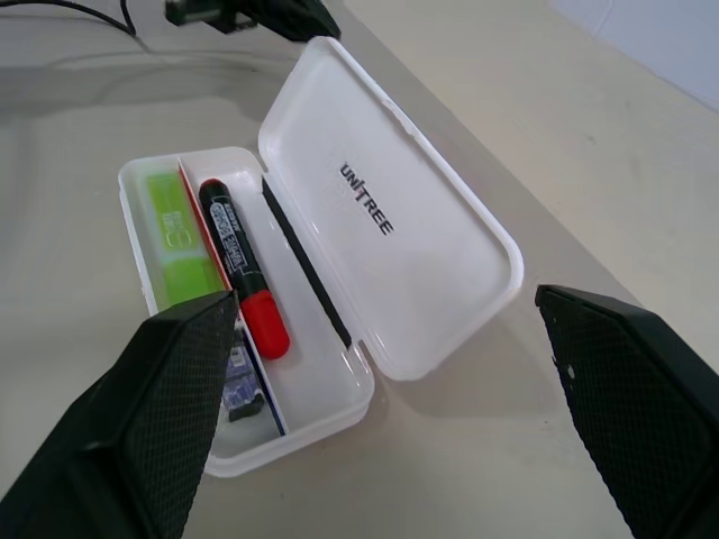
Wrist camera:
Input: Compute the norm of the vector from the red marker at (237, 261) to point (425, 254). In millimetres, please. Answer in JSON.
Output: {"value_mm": 102}
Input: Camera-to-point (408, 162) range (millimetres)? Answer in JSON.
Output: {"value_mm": 213}
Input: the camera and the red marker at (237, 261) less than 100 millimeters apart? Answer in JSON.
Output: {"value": false}
